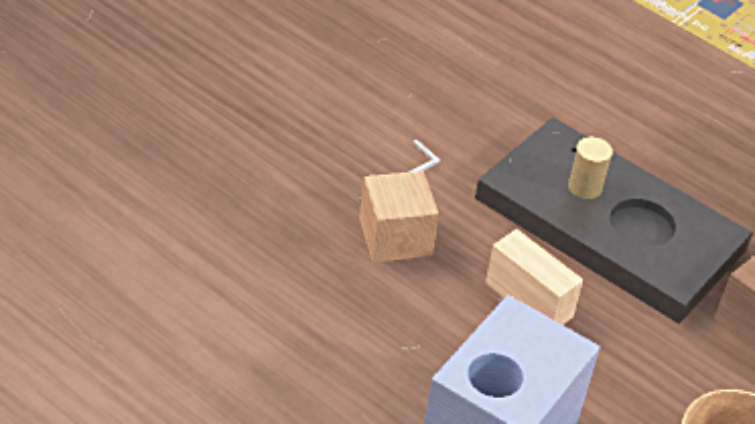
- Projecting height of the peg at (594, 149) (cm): 2.9
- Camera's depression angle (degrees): 45
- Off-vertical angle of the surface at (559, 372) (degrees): 89
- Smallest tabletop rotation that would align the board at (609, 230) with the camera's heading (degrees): 55
